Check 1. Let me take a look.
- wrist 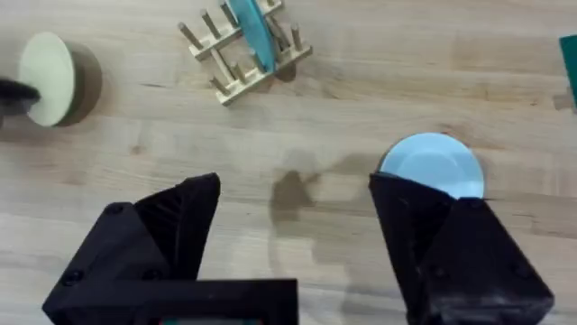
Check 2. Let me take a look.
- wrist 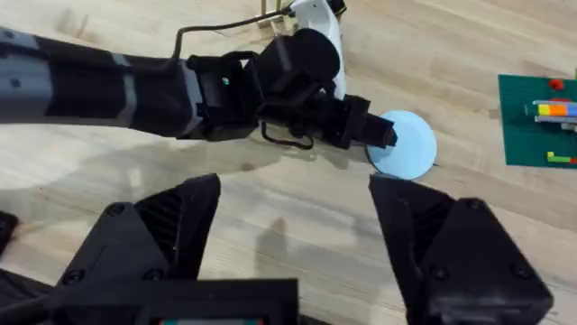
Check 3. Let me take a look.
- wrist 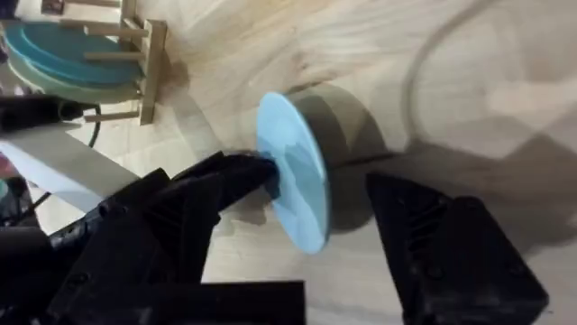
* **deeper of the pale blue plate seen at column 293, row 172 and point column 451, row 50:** pale blue plate seen at column 293, row 172
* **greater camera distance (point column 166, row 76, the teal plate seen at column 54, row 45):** point column 166, row 76
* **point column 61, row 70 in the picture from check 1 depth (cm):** 41.3
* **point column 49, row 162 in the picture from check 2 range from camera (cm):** 49.5
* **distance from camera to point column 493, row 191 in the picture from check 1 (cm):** 37.5
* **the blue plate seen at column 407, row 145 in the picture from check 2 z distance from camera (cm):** 53.1
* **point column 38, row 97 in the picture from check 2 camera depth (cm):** 24.2
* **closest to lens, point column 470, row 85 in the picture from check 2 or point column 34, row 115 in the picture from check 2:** point column 34, row 115 in the picture from check 2
